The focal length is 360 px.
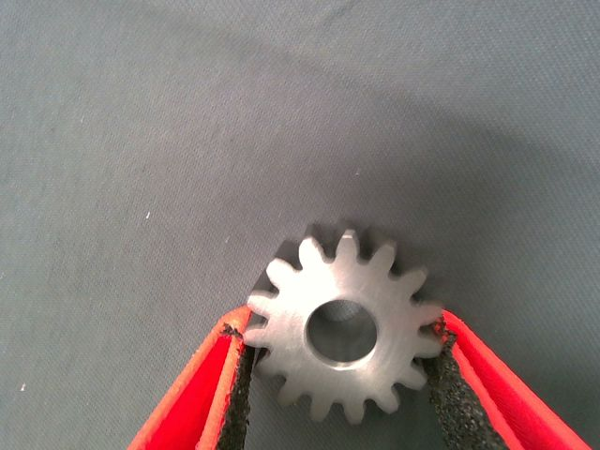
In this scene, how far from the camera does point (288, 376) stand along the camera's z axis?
76 millimetres

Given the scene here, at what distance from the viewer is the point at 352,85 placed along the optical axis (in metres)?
0.097

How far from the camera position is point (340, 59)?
0.315ft

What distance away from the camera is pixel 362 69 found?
96 mm

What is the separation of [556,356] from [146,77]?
14.0 cm

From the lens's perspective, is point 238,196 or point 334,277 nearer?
point 334,277

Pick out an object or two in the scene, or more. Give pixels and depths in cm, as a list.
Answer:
- smaller gear (375,280): 7.4 cm

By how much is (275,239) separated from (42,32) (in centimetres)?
8.6

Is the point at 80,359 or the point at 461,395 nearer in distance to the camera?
the point at 461,395

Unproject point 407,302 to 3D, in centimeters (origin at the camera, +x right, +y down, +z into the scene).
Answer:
(2.1, 1.7, 7.4)

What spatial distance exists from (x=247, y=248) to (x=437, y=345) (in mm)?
55

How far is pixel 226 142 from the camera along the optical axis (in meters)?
0.100

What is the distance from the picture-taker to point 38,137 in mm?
102

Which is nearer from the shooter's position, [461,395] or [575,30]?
[461,395]

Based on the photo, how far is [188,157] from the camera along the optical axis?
10.1 centimetres

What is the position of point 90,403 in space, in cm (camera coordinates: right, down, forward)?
(-6.6, 5.6, 10.9)

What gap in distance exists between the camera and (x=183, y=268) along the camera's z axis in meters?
0.104
